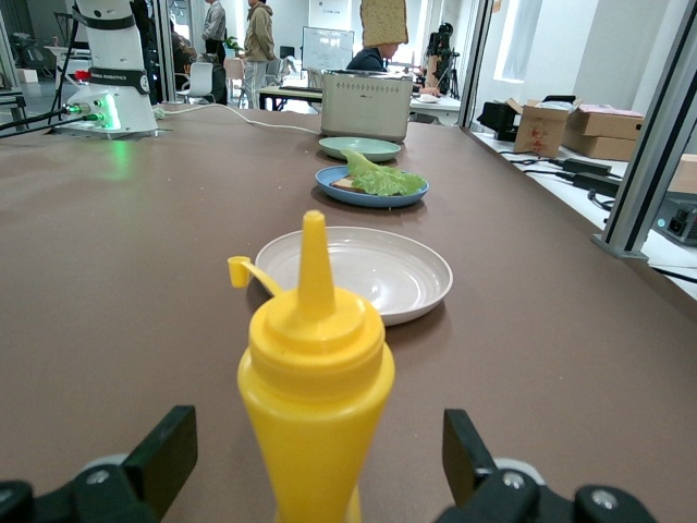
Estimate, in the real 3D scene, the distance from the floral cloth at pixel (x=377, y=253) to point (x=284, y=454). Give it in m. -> floral cloth not visible
Compared with point (x=170, y=397), is the bottle closer to the camera? Write 1 for yes and 0 for no. -> 1
